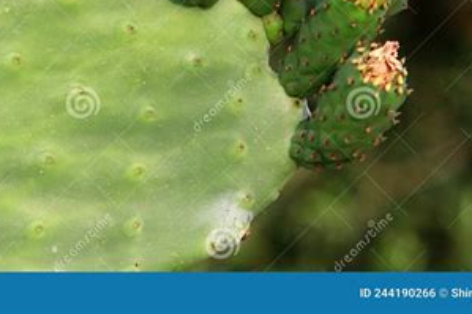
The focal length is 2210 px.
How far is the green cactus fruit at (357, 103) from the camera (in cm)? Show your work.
Opposite edges: (399, 43), (299, 165)
Physical span: about 6.5 cm
Apparent span = sqrt((399 - 299)^2 + (165 - 43)^2) = 158 px
Distance from the camera = focal length * physical span / apparent span = 2210 * 6.5 / 158 = 90.9 cm
